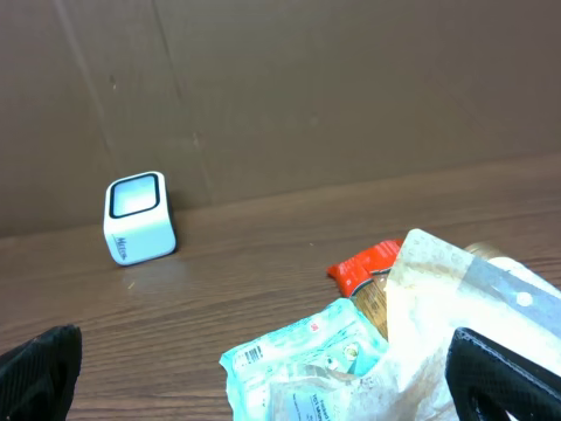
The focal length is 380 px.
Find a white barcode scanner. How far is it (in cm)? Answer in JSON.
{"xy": [139, 232], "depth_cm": 51.7}
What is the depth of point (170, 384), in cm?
32.6
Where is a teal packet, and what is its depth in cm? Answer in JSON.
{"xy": [333, 340], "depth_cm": 29.5}
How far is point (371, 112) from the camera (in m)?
0.575
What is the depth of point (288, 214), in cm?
56.7
